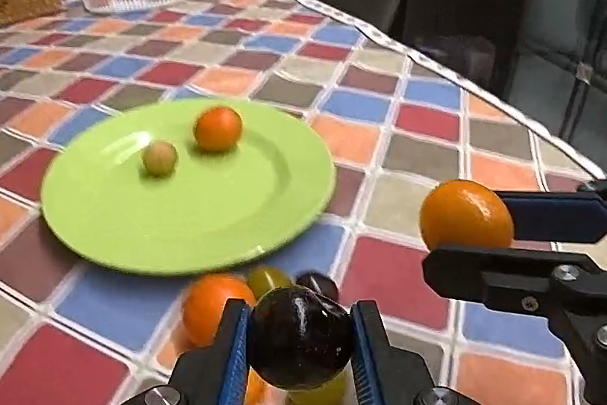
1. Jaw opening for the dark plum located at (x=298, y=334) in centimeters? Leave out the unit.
2.6
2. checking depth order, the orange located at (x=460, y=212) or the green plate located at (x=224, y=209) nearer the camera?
orange
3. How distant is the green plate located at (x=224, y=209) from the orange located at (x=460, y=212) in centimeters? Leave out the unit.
20.3
